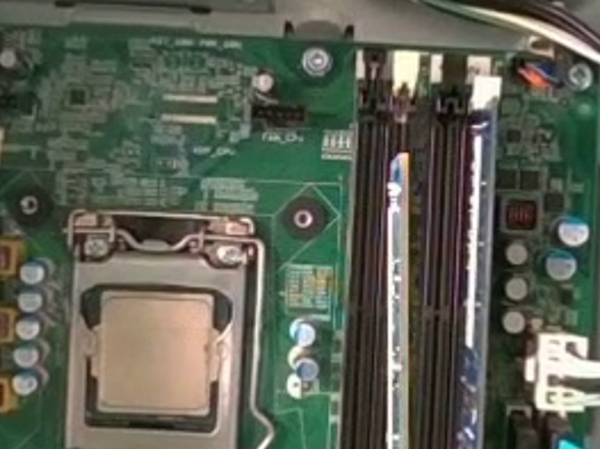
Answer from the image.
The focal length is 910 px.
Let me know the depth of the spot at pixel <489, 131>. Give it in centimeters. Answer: About 22.2 cm.
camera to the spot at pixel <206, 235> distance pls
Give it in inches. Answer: Close to 9.7 in.
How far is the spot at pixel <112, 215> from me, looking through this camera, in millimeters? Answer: Around 248 mm.
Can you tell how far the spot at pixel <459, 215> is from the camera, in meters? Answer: Approximately 0.234 m.
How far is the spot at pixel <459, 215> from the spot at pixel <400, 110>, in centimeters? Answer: Straight line: 3.2 cm.
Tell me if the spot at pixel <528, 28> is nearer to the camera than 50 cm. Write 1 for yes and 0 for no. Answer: 1
